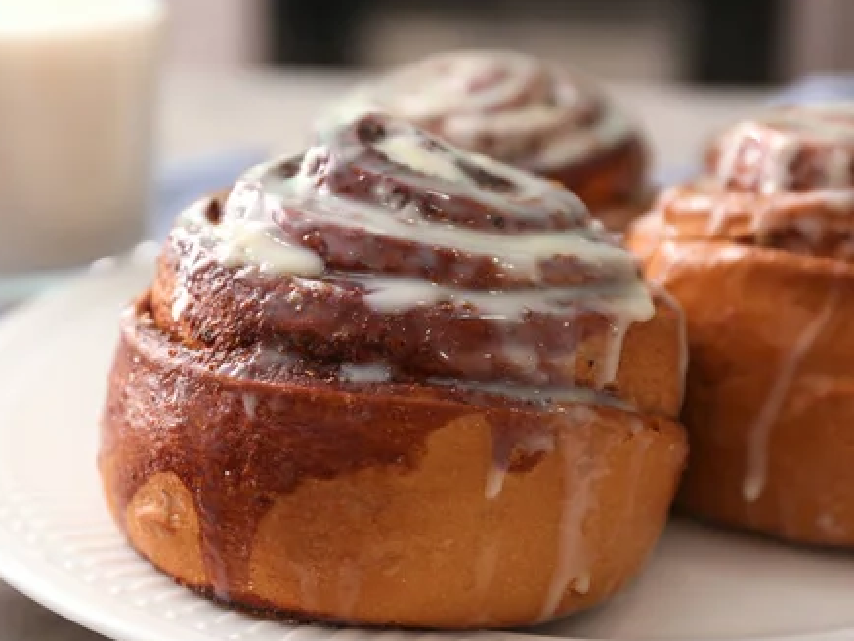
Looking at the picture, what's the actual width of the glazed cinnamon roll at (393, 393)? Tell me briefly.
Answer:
0.095 m, roughly.
